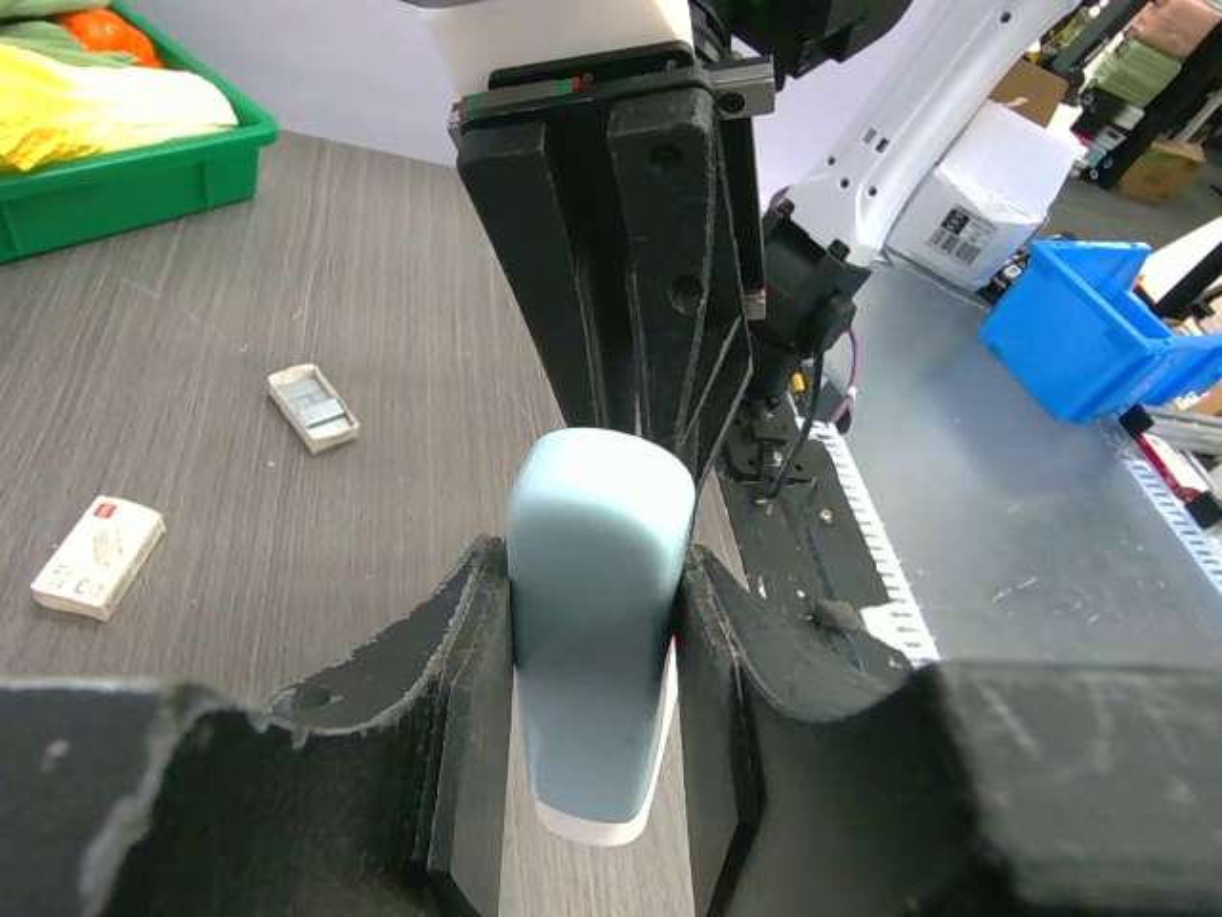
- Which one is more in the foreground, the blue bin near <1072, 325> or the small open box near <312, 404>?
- the small open box
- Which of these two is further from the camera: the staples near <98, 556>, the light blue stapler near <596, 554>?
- the staples
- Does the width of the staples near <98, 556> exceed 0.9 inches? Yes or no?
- yes
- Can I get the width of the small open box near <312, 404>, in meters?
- ~0.035 meters
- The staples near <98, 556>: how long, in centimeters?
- ~5.7 centimeters
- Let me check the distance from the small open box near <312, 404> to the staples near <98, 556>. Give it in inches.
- ~5.7 inches
